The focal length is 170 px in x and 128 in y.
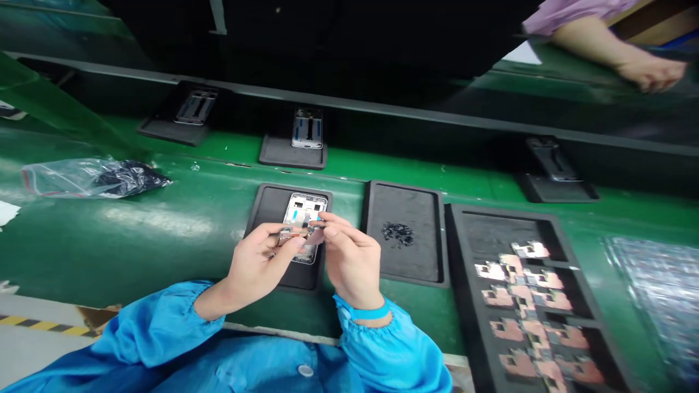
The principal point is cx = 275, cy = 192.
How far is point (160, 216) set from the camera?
356mm

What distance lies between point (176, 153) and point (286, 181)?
27.5 centimetres

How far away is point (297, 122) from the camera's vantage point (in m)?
0.441

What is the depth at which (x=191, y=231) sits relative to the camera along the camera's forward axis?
34.6 centimetres

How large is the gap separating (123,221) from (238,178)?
0.262 m

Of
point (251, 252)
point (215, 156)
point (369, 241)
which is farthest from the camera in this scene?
point (215, 156)

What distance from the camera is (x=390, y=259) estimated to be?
1.075 feet

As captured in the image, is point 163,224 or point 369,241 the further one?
point 163,224

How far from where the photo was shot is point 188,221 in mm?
355

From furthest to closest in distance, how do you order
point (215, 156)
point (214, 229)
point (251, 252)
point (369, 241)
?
point (215, 156), point (214, 229), point (369, 241), point (251, 252)

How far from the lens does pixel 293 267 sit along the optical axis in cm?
31.4

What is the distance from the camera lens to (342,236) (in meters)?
0.203

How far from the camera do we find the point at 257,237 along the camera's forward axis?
0.199m

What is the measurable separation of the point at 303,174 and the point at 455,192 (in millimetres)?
383

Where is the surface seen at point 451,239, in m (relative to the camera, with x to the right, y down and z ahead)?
(0.360, 0.128, 0.348)

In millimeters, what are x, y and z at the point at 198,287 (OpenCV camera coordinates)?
(-113, 187, 250)

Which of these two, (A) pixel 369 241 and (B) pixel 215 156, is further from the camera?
(B) pixel 215 156

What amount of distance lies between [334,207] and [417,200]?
18.5 centimetres

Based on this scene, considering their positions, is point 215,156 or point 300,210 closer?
point 300,210

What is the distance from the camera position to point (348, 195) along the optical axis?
38.5 cm

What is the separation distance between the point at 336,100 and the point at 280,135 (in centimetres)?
23.8

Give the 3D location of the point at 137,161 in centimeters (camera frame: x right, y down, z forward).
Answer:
(-28.3, -8.4, 35.1)

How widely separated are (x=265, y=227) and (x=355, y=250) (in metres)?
0.114
